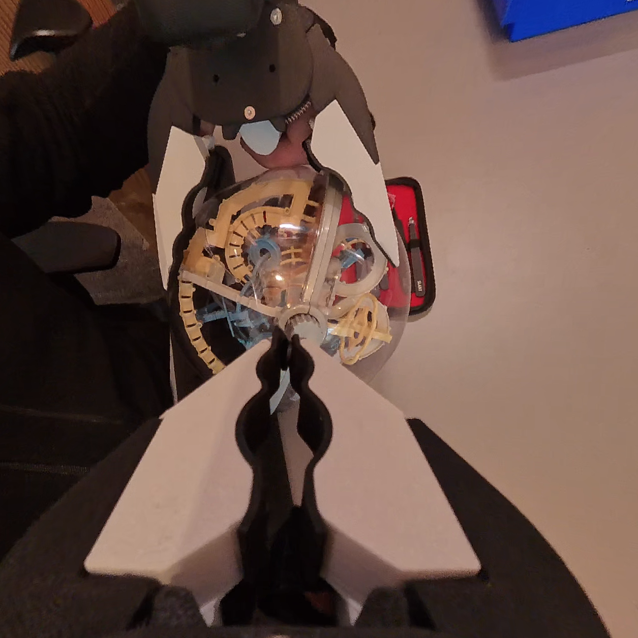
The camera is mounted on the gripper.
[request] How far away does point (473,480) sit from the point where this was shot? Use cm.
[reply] 7.8 centimeters, roughly.
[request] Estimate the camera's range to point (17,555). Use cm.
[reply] It's 5.6 centimeters away.
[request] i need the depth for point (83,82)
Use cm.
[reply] 36.3 centimeters.
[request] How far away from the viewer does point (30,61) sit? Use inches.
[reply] That's 25.1 inches.
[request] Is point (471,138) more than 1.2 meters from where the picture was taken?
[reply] No.
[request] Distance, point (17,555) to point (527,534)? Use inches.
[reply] I get 3.3 inches.
